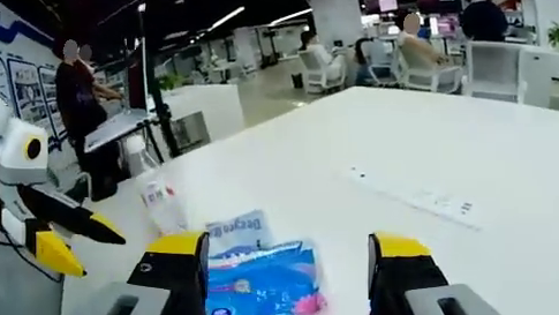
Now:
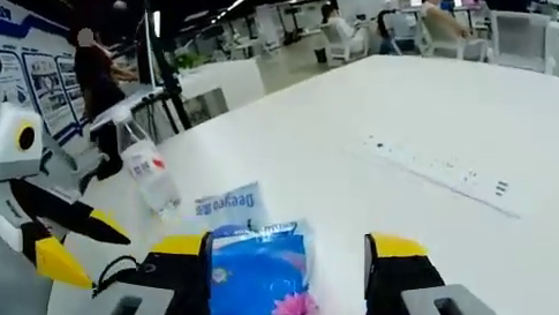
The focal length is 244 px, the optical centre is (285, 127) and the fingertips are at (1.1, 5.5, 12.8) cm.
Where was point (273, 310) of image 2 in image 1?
[292, 309]
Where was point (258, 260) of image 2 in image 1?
[274, 270]
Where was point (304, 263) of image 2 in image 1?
[314, 271]
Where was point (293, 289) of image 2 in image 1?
[306, 291]
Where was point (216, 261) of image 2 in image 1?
[239, 274]
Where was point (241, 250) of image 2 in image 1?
[257, 264]
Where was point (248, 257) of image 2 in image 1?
[264, 269]
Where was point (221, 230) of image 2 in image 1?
[235, 250]
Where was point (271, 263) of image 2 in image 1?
[285, 272]
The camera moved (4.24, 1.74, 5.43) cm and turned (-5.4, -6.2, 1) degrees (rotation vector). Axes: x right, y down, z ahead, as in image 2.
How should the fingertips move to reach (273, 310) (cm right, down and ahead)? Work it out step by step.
Match in image 1: (292, 309)
Lens distortion: too large to triangulate
Estimated depth ≈ 15.2 cm
Right of the camera ≈ -0.9 cm
Down from the camera ≈ 14.4 cm
From the fingertips = (right, down, depth) - fingertips = (-0.9, 14.4, 15.2) - (1.1, 5.5, 12.8) = (-2.0, 8.9, 2.4) cm
Between the fingers? no
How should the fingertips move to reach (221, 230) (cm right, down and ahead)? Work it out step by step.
Match in image 1: (235, 250)
Lens distortion: large, but it has little effect on this depth
With the camera's turn undone = (235, 250) rotated by (5.4, 6.2, -1) degrees = (265, 221)
Disparity in x = 265 - 221 = 44 px
Pixels from centre = 265 - 285 = -20 px
Depth = (focal length · move right - pixels from centre · move ahead) / disparity = (244 · 4.24 - (-20) · 5.43) / 44 = (1034.56 - (-108.6)) / 44 = 1143.16 / 44 = 26.0 cm
Right of the camera ≈ -7.4 cm
Down from the camera ≈ 11.9 cm
From the fingertips = (right, down, depth) - fingertips = (-7.4, 11.9, 26.0) - (1.1, 5.5, 12.8) = (-8.5, 6.4, 13.2) cm
Between the fingers? no
